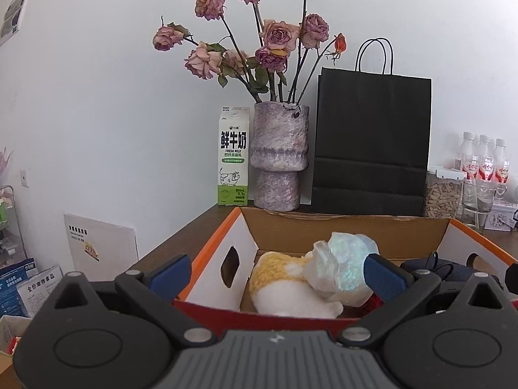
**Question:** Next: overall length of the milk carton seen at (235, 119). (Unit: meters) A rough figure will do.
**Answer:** 0.23 meters

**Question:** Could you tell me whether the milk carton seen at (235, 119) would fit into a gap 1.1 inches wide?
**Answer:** no

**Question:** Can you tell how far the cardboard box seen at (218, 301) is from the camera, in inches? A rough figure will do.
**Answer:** 8 inches

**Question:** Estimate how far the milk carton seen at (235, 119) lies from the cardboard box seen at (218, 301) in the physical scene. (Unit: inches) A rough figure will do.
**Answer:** 18 inches

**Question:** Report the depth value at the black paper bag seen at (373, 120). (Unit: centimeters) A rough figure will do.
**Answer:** 54 centimeters

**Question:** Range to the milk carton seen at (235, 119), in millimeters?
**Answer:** 602 millimeters

